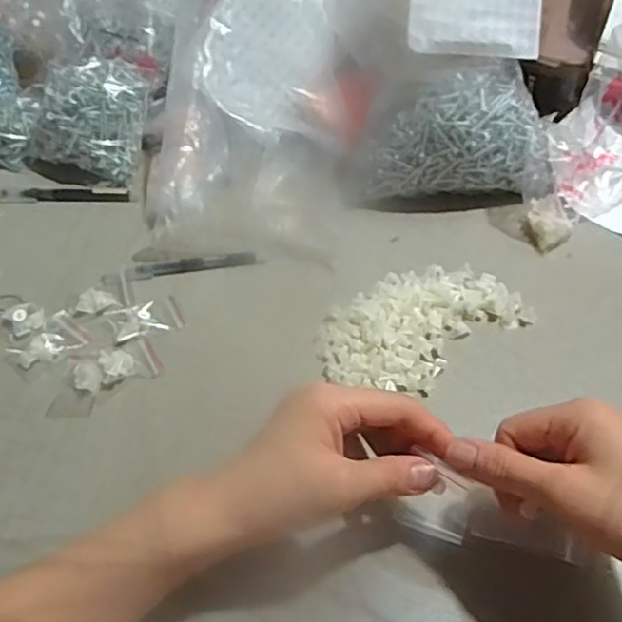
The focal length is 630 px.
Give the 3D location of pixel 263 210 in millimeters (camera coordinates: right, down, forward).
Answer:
(-43, -91, 571)

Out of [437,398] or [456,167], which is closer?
[437,398]

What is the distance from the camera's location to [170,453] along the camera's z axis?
42.9cm

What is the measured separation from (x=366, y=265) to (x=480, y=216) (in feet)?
0.406

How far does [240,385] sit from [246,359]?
0.99 inches

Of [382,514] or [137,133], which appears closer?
[382,514]

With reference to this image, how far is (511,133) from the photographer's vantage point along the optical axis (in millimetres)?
549

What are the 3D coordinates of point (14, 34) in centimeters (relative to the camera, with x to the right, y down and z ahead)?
(-33.6, -31.3, 71.3)

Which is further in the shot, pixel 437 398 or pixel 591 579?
pixel 437 398

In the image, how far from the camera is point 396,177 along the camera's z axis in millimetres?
557

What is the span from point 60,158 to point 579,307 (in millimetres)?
492

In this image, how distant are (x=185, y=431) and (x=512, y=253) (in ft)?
1.023

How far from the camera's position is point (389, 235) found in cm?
55.8

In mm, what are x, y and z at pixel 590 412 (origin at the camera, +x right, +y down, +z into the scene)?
(138, 50, 314)

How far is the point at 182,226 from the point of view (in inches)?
21.91

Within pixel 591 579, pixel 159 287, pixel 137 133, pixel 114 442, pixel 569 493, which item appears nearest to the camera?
pixel 569 493

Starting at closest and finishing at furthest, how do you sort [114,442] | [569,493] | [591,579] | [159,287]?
[569,493] → [591,579] → [114,442] → [159,287]

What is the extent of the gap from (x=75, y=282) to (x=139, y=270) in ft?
0.179

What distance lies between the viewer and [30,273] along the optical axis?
0.537m

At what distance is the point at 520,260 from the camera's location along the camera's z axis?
0.541 meters

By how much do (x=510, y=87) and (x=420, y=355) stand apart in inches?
10.11

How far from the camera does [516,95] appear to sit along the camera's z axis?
55.7 centimetres

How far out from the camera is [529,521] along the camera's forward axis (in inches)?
13.09
